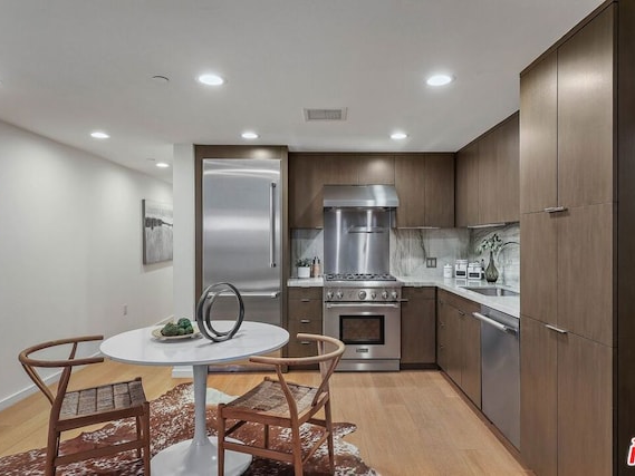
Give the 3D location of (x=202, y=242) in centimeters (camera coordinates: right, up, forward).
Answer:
(-118, -5, 437)

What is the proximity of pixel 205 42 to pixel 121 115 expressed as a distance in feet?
5.19

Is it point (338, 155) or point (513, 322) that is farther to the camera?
point (338, 155)

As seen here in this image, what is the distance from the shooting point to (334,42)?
2.11 m

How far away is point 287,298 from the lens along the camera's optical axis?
4.46m

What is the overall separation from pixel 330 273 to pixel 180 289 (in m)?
1.70

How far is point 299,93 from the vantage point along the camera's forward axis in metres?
2.84

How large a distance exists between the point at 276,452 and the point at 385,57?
2145mm

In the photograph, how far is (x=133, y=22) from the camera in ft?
6.34

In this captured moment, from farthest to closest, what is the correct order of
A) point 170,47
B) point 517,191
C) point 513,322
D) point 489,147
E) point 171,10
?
point 489,147 → point 517,191 → point 513,322 → point 170,47 → point 171,10

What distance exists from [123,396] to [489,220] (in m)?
3.18

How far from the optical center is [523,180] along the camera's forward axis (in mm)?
2448

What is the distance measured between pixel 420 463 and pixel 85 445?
85.6 inches

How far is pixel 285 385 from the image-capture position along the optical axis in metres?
2.06

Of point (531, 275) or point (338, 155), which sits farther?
point (338, 155)

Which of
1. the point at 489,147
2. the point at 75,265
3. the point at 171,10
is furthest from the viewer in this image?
the point at 75,265

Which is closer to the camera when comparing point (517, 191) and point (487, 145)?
point (517, 191)

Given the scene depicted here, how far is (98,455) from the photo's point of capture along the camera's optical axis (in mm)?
2142

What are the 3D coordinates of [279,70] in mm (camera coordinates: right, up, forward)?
(-219, 969, 2461)

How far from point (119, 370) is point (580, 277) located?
450 cm

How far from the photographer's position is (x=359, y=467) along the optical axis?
2.53 metres

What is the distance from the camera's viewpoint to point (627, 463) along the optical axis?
171cm

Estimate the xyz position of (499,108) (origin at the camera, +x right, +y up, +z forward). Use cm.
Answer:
(137, 97, 316)
